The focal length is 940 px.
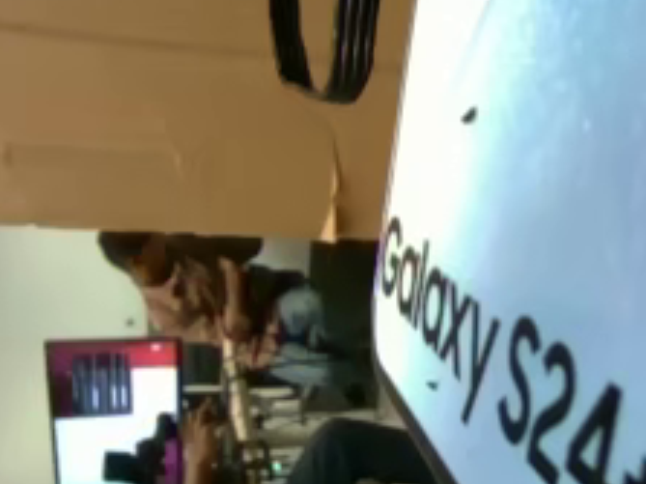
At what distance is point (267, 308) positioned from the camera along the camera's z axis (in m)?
3.620

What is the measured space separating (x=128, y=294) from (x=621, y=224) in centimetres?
406.9

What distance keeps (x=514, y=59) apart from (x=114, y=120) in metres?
0.708

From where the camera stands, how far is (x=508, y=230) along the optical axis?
2.81 inches

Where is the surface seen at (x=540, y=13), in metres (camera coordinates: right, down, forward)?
(0.016, -0.017, 0.070)

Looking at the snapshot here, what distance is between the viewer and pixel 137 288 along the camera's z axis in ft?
13.244

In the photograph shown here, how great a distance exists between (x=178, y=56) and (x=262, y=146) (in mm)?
91

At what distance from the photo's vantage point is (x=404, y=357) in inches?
3.86

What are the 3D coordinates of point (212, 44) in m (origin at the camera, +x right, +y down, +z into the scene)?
(-0.077, -0.146, 0.753)

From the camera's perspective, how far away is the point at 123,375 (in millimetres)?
2818

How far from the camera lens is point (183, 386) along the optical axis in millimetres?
2806

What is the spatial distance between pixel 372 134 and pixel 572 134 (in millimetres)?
748

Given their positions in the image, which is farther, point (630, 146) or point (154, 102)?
point (154, 102)

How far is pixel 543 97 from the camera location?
6.8cm

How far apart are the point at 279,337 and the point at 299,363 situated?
0.526 feet

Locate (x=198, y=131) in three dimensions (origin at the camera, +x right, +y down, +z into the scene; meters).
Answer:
(-0.091, -0.083, 0.771)

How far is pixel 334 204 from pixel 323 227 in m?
0.022

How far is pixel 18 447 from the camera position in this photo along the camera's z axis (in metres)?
3.994

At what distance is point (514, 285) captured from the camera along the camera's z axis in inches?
2.69
